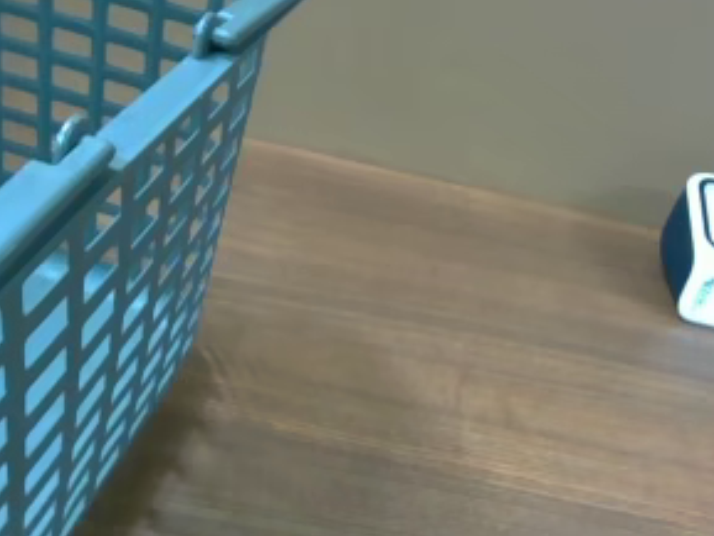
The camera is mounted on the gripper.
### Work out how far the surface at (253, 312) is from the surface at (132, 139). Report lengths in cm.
38 centimeters

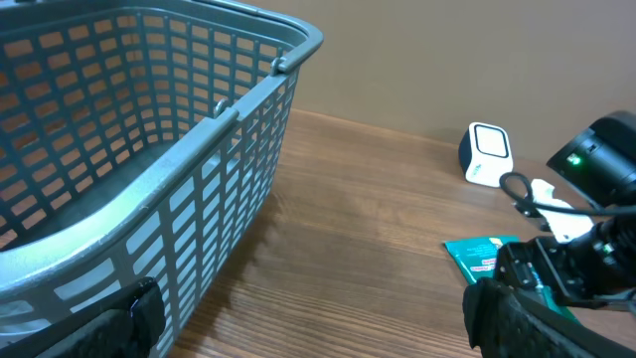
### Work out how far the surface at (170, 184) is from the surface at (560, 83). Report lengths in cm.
82 centimeters

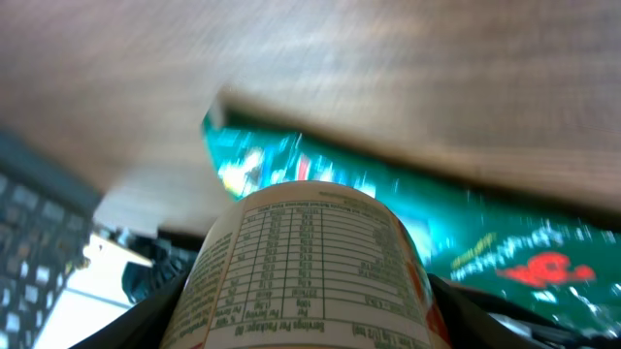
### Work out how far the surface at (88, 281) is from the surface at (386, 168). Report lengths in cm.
299 centimeters

